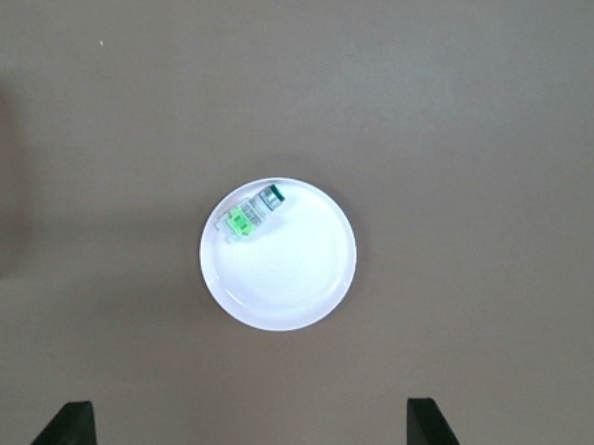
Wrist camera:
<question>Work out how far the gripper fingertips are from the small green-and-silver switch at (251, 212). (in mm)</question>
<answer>approx 448mm</answer>
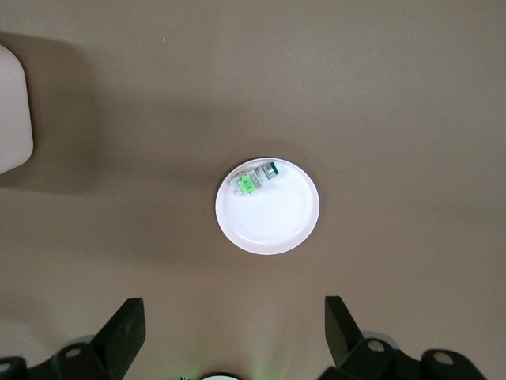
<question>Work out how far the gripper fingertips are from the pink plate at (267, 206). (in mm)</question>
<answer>approx 398mm</answer>
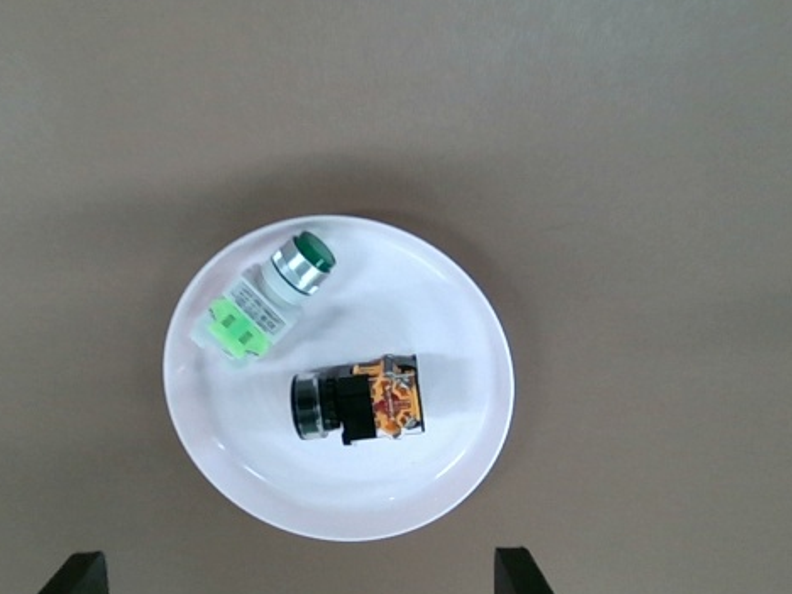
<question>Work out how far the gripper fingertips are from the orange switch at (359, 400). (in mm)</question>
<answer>approx 167mm</answer>
